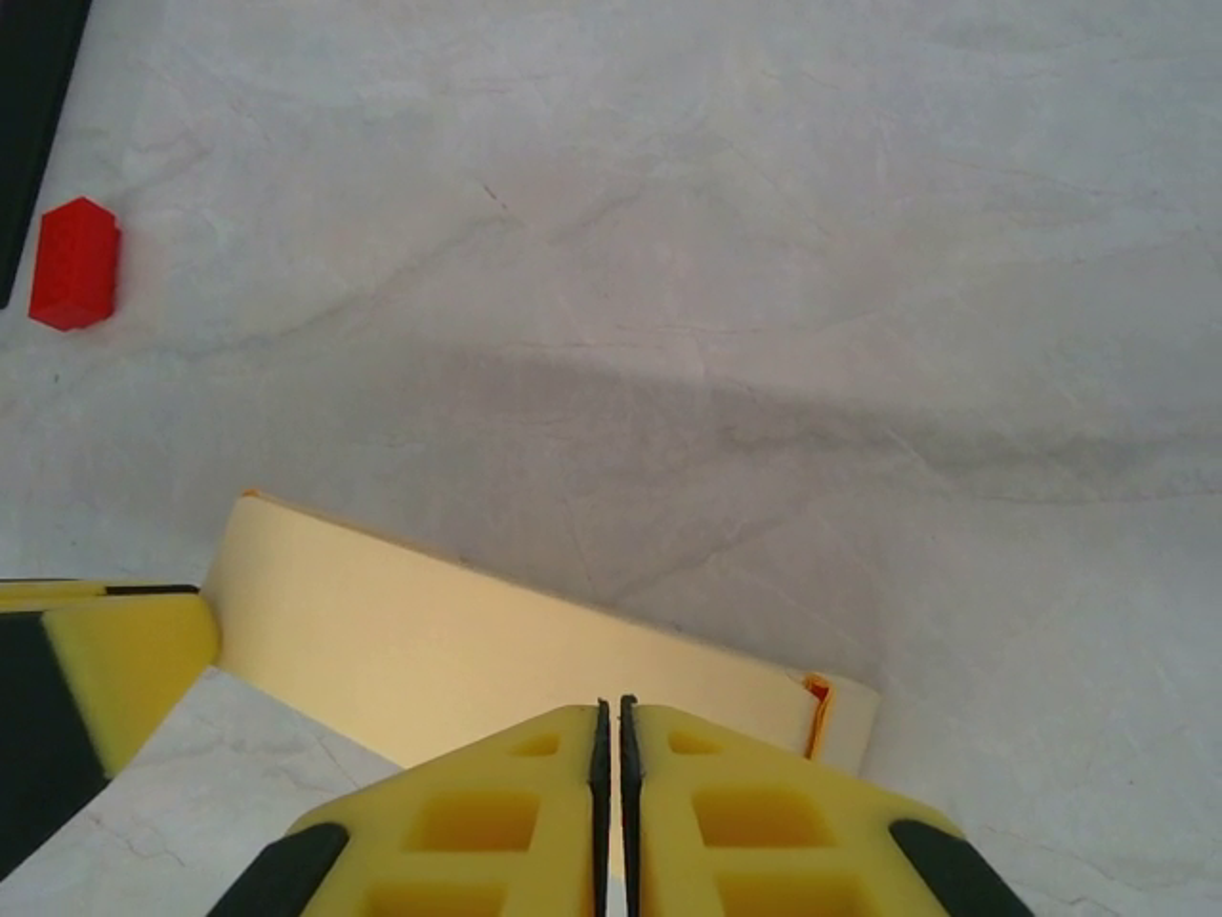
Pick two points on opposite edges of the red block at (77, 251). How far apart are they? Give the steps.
True size ≈ 7.0 cm
Edge pixels: (69, 330), (84, 197)
Apparent size = √((84 - 69)² + (330 - 197)²) = 134 px
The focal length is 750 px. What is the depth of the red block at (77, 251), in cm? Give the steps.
Depth = focal length · true size / apparent size = 750 · 7.0 / 134 = 39.2 cm
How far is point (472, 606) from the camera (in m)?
0.155
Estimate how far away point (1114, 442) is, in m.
0.211
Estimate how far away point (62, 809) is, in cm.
14.0
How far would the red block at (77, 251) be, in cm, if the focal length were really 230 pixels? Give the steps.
Depth = focal length · true size / apparent size = 230 · 7.0 / 134 = 12.0 cm
